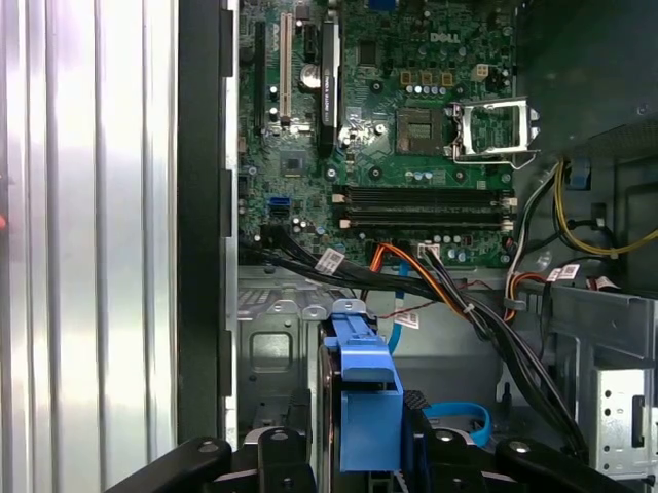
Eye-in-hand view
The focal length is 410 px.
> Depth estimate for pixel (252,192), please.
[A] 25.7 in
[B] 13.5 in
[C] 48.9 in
B
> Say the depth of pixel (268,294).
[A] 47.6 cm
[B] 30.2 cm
B
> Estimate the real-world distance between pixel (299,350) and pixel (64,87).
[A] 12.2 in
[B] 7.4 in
A
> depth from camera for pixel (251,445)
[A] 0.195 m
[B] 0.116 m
B
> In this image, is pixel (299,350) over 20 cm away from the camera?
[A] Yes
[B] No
A
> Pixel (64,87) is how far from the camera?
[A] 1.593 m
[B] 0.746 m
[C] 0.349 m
C
